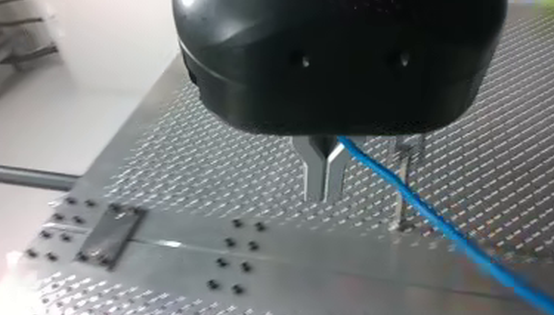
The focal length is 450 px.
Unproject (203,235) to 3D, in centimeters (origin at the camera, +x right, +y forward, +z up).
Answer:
(-9.2, 55.8, -9.8)

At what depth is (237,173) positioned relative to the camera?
0.636m

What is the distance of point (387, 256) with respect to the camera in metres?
0.507

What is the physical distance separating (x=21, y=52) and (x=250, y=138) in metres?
2.115

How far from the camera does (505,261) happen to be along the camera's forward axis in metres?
0.486

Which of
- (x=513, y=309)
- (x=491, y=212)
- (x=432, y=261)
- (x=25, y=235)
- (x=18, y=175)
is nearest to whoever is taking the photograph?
(x=513, y=309)

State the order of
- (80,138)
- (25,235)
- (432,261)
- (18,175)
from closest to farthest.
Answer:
(432,261) → (18,175) → (25,235) → (80,138)

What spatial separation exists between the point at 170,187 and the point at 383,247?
30.1cm

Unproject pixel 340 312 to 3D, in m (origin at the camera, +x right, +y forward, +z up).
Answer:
(0.066, 0.462, -0.162)

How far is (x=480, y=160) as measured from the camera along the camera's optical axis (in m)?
0.606

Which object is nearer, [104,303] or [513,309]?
[513,309]

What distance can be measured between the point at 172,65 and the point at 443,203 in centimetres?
57.4

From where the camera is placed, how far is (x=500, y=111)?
677mm

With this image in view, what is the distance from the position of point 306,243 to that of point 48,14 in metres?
1.808

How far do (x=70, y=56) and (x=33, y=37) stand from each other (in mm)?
432

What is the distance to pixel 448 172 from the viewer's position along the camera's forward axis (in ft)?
1.953

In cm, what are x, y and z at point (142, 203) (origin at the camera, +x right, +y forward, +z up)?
(-18.2, 61.2, -6.2)

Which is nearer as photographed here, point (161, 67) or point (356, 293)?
point (356, 293)

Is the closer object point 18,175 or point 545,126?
point 545,126

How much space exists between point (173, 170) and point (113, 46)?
144.8 centimetres

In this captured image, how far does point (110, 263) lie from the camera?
0.537m

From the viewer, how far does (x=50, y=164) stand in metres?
1.801

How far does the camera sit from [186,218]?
0.584 metres
